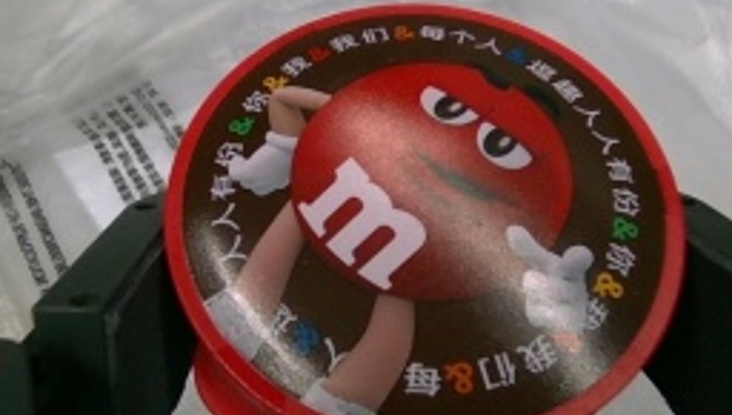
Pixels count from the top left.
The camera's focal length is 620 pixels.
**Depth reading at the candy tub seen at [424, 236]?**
0.08m.

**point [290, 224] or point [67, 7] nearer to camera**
Point [290, 224].

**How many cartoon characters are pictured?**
There is one cartoon character.

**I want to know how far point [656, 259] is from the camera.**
0.08m.

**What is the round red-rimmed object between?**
It is between the two black gripper jaws.

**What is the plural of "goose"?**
The plural of "goose" is "geese".

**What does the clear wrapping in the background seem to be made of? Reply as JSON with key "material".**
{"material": "plastic"}

